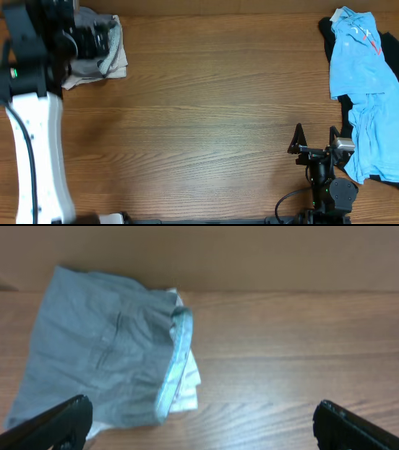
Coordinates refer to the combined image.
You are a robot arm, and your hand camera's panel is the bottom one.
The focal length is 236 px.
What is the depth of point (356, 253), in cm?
43.8
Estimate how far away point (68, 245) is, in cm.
39.8
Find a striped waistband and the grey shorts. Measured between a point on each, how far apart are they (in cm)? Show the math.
Striped waistband: at (178, 354), depth ≈ 40.7 cm
Grey shorts: at (103, 354), depth ≈ 38.7 cm
Difference across the image ≈ 12.4 cm
Depth difference = 40.7 − 38.7 = 2.0 cm
Distance = √(difference across the image² + depth difference²) = √(12.4² + 2.0²) = 12.6 cm
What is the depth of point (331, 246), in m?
0.419
